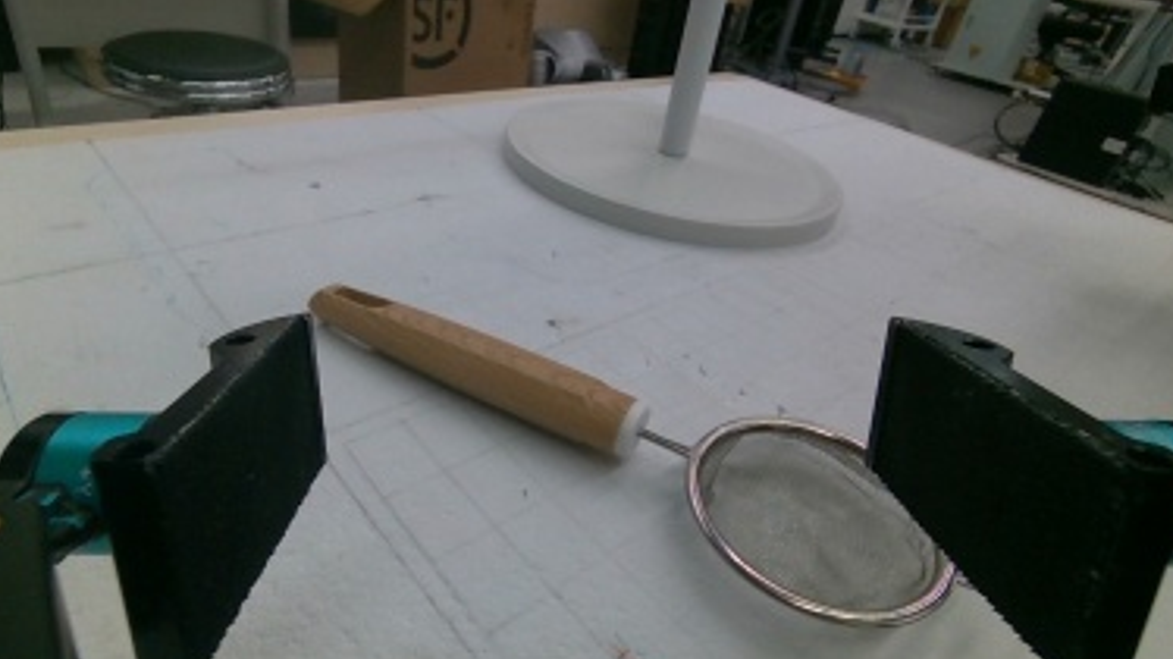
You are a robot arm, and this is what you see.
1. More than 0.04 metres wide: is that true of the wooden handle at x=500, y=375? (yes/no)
no
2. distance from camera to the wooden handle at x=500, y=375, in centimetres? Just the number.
21
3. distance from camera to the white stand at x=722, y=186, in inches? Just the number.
15
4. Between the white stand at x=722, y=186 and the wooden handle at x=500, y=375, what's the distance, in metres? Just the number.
0.23
